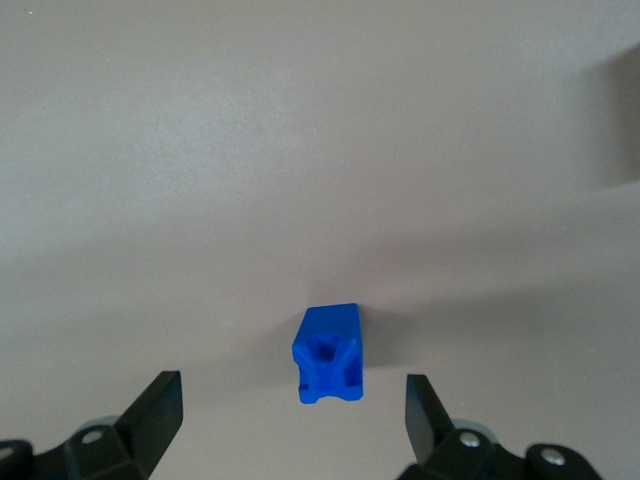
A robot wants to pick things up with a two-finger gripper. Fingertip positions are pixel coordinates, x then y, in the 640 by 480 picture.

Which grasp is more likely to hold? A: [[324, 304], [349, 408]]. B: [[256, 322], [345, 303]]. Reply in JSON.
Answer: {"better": "A", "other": "misses"}

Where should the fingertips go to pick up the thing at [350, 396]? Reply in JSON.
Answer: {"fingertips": [[285, 362], [375, 354]]}

